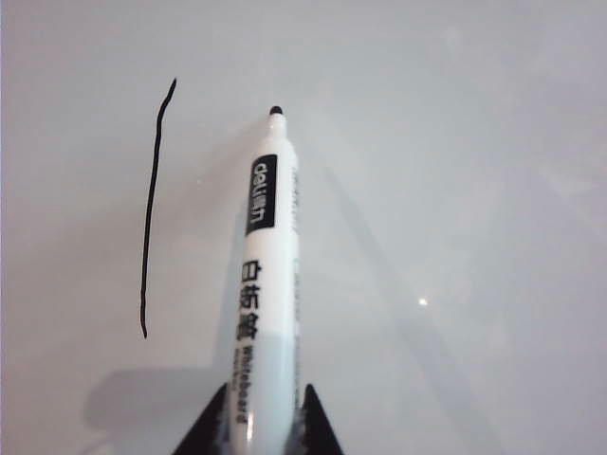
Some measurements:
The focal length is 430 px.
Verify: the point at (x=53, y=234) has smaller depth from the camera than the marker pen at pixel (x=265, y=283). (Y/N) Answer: N
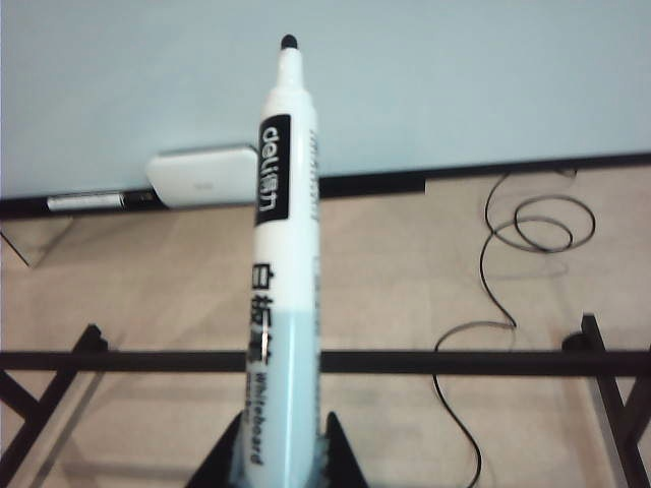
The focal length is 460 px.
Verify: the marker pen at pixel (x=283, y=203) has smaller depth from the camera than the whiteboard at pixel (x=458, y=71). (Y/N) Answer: Y
